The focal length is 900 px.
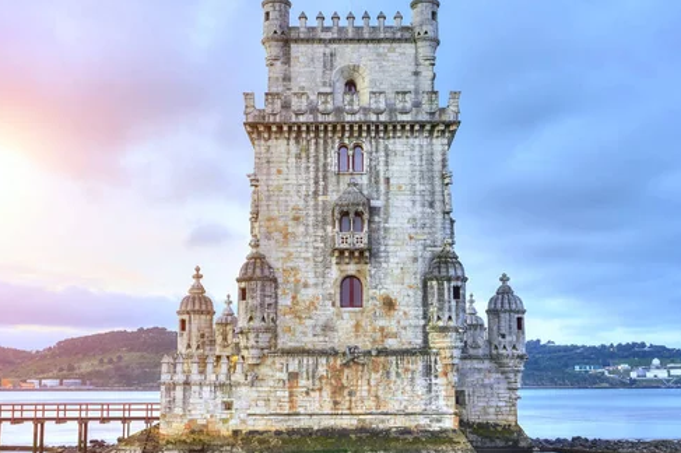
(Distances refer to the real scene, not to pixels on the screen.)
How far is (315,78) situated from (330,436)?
18824 mm

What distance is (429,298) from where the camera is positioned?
4574 cm

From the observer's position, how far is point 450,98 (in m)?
47.5

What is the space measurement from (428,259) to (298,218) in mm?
7048

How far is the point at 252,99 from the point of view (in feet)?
155

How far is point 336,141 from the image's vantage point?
4745 centimetres

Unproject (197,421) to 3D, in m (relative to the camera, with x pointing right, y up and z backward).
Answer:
(-7.08, -9.69, -45.03)

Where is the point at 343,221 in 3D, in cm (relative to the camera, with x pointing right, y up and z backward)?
(15, 25, -4660)

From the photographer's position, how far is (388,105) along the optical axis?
47621 mm

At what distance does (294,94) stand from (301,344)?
513 inches

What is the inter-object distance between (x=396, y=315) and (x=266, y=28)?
17162 millimetres

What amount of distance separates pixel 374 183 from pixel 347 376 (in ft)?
33.0

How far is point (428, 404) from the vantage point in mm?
45109

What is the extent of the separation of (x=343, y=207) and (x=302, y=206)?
2192mm

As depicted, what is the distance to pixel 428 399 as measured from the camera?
4517 centimetres

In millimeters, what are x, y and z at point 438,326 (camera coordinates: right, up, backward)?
(4901, -5003, -45103)

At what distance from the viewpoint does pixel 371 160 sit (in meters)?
47.4

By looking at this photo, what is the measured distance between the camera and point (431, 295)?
4565cm
